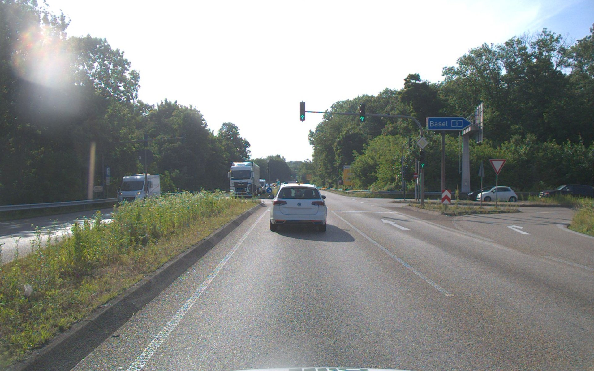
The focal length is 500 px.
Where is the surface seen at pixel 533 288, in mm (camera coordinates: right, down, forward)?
(3532, 1540, 7609)

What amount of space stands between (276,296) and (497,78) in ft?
267

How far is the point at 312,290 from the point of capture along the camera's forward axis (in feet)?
23.6

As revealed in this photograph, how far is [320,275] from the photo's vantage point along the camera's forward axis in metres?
8.37

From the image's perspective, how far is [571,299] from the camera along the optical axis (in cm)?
687

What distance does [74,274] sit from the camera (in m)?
7.29

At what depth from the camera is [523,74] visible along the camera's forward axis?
74386mm

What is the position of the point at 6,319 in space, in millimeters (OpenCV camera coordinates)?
(-2886, 1279, 4886)

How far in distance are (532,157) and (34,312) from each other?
65523mm

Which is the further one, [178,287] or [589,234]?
[589,234]

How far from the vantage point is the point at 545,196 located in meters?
45.0

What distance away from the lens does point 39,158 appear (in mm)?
43310

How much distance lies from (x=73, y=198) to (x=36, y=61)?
13.8 metres

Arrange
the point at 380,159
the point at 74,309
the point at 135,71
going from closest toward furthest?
the point at 74,309, the point at 135,71, the point at 380,159

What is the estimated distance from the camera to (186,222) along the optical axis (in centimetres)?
1546

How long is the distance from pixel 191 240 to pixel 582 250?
9.67 m

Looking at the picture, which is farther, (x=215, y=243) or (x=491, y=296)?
(x=215, y=243)

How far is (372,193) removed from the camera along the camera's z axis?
201 feet

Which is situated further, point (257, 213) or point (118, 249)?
point (257, 213)

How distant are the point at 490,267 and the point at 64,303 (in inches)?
292

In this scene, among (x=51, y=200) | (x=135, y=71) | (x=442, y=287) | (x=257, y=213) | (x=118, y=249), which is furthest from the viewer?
(x=135, y=71)

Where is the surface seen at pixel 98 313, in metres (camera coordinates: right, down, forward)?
(-2.12, 1.30, 5.21)

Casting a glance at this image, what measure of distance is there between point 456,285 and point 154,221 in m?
7.22
